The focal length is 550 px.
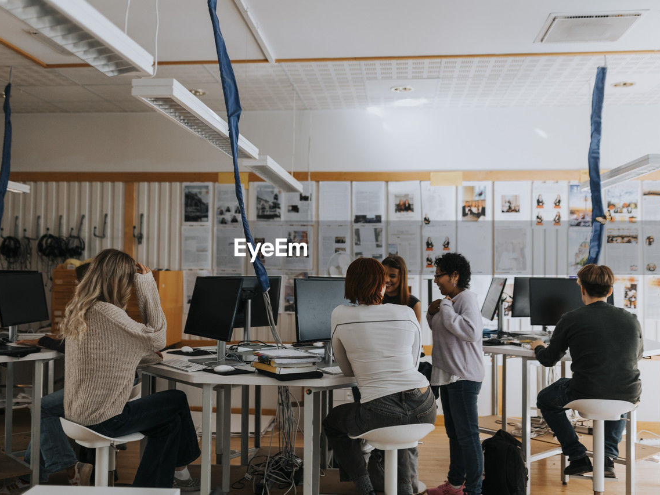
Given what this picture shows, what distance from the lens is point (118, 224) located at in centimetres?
585

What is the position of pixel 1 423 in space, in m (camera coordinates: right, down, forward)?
(-3.01, 1.62, 5.00)

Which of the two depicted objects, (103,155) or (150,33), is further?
(103,155)

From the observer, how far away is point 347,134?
224 inches

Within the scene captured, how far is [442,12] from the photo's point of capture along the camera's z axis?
3.48 m

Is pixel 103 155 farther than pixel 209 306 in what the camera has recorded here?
Yes

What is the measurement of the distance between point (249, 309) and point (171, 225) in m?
2.52

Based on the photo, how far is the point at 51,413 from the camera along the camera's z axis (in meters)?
3.34

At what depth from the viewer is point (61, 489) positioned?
180 cm

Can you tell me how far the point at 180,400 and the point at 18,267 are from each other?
3.77 meters

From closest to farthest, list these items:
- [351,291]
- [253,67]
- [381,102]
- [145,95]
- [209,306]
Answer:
[145,95], [351,291], [209,306], [253,67], [381,102]

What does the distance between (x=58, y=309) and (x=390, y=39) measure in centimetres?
387

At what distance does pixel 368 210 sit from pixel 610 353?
3043 millimetres

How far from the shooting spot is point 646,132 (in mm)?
5434

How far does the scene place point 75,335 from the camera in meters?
2.74

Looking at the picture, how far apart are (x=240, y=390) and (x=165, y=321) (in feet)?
9.15

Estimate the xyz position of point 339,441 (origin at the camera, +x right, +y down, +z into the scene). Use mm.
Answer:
(49, 1037, 2920)

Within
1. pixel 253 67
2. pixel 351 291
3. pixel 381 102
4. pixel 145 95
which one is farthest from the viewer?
pixel 381 102

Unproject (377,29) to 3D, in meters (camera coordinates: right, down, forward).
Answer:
(0.33, -1.49, 3.76)

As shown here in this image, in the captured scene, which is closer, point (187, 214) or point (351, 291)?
point (351, 291)

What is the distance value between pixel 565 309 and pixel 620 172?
1.13 meters

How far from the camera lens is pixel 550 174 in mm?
5469

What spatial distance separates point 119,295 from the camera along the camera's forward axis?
9.52 ft
